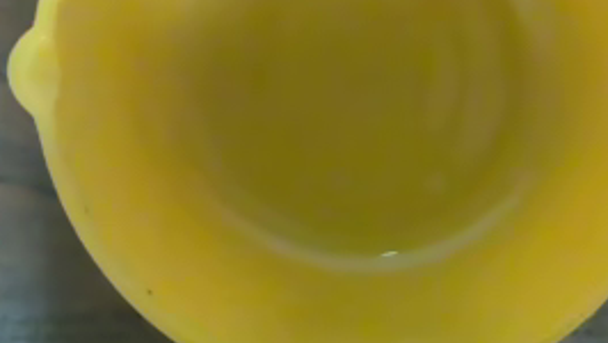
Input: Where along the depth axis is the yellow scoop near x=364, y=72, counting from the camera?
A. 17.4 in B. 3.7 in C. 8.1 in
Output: B.
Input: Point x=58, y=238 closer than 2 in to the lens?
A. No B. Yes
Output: A.
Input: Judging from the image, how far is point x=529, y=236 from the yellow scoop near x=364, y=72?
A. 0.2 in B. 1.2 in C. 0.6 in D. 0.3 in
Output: B.
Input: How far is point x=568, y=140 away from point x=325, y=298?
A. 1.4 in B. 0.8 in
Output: A.
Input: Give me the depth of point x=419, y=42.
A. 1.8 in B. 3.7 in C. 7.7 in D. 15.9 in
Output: B.
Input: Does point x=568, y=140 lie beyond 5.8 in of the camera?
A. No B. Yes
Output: A.
